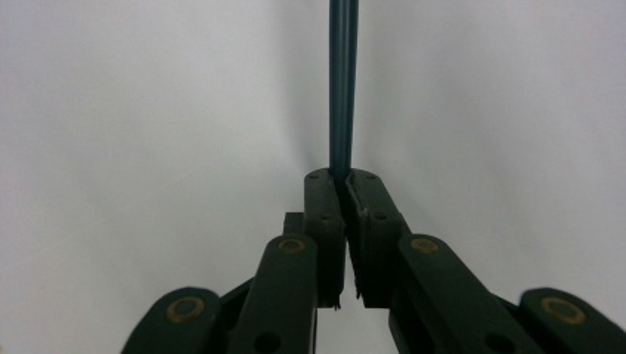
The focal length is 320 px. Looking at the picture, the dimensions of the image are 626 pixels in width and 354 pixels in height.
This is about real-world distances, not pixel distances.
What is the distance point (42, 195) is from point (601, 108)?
0.712ft

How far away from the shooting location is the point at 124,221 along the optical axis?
12.8cm

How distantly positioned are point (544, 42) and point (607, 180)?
5.7 cm

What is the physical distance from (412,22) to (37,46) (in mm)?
142

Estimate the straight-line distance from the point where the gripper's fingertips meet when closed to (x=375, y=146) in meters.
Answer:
0.03

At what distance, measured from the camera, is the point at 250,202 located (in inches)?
4.92

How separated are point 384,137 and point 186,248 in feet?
0.29

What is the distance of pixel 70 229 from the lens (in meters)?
0.13

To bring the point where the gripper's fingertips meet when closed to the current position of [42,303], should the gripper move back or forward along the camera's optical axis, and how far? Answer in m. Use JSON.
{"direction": "forward", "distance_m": 0.020}

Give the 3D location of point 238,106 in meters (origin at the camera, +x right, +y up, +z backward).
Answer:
(-0.028, 0.026, -0.121)

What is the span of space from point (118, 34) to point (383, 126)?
0.346 ft

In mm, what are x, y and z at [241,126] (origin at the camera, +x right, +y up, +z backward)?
(-27, 19, -122)

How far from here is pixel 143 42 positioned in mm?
120

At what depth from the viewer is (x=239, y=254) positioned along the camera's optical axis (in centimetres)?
12.7

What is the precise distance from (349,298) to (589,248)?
9.4cm

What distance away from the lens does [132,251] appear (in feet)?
0.42

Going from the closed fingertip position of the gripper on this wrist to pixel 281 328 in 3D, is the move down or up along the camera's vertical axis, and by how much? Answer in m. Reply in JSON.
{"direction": "down", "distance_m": 0.016}

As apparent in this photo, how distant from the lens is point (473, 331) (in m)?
0.05

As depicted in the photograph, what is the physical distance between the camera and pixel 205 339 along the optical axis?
0.157 ft

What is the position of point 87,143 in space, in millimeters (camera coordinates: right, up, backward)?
(-88, 13, -125)

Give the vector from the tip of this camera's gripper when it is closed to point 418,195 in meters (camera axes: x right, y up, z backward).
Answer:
(0.032, -0.001, -0.010)

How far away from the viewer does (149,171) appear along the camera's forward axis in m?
0.12
